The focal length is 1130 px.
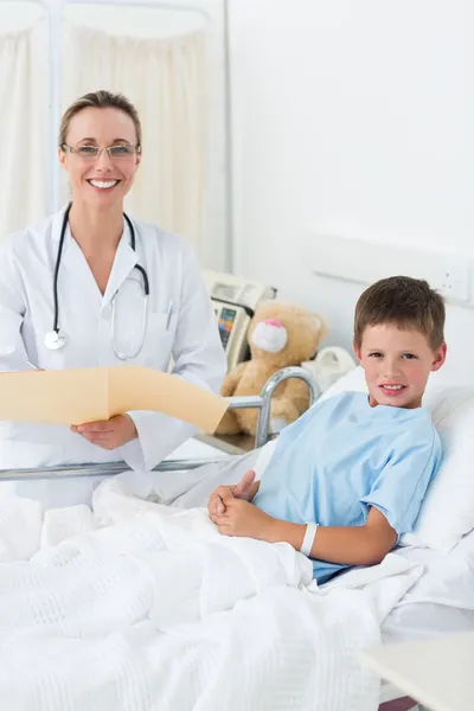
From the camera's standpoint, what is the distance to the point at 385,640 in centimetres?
174

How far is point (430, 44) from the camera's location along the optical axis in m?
3.00

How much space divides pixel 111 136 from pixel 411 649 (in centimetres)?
139

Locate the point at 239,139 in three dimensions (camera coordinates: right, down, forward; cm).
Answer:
(1, -76, 395)

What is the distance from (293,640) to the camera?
1625mm

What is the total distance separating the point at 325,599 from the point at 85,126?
1.14 meters

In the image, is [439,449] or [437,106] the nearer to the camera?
[439,449]

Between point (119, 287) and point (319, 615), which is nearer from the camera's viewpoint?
point (319, 615)

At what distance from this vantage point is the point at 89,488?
2.35 metres

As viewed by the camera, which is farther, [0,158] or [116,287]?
[0,158]

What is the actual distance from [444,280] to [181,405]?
1.05 m

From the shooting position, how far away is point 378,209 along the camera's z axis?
128 inches

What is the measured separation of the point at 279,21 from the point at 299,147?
427 millimetres

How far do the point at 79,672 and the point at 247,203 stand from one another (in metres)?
2.59

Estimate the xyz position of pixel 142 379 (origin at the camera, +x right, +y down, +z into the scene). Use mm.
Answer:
(-174, 45, 2082)

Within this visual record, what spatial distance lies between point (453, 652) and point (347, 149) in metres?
2.24

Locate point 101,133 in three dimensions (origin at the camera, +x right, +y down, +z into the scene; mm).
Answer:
(-285, -466, 2365)

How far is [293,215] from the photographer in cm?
366

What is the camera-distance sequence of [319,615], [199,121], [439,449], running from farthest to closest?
[199,121] → [439,449] → [319,615]

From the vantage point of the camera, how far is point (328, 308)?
11.4ft

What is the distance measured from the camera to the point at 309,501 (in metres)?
2.03

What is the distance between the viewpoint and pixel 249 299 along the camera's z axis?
350cm

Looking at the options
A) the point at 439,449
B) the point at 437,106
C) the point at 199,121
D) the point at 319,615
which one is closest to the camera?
the point at 319,615
